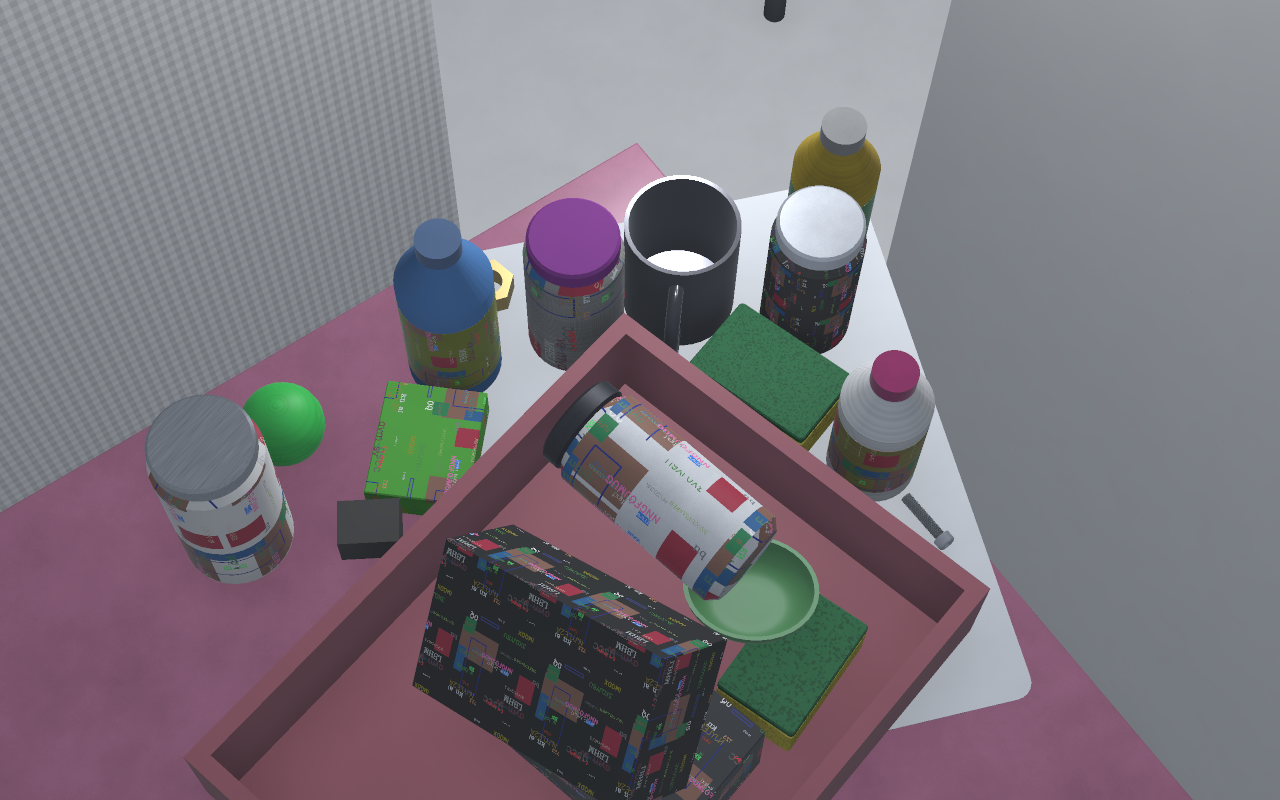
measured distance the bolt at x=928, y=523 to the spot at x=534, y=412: 0.27 meters.
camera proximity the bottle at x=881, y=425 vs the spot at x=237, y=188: The bottle at x=881, y=425.
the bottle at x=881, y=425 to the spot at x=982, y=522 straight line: 0.94 meters.
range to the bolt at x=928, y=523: 1.29 meters.
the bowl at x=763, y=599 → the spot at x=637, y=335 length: 0.19 meters.
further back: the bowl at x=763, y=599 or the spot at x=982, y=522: The spot at x=982, y=522.
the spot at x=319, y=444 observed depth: 1.30 meters.
